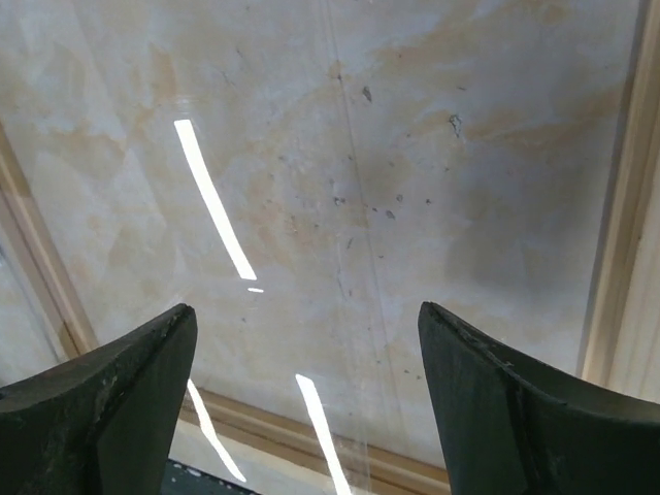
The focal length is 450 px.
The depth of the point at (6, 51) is 21 cm.
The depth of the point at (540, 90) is 12 cm.
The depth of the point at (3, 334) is 40 cm.
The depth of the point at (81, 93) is 20 cm.
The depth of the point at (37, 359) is 39 cm.
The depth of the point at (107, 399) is 8 cm.
